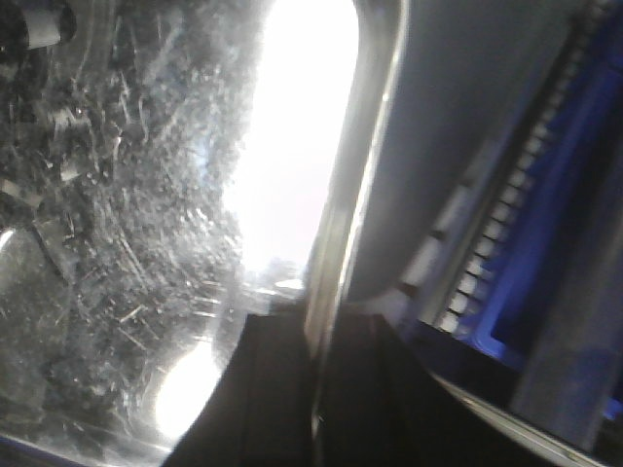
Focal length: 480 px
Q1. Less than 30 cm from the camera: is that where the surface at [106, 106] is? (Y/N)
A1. Y

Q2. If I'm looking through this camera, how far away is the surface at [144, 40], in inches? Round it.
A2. about 7 in

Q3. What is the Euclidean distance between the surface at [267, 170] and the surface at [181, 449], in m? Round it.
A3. about 0.14 m

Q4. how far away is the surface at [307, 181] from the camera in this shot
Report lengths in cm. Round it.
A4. about 20 cm

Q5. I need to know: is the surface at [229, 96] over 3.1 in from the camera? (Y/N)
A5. Y

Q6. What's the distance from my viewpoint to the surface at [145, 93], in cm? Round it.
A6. about 19 cm

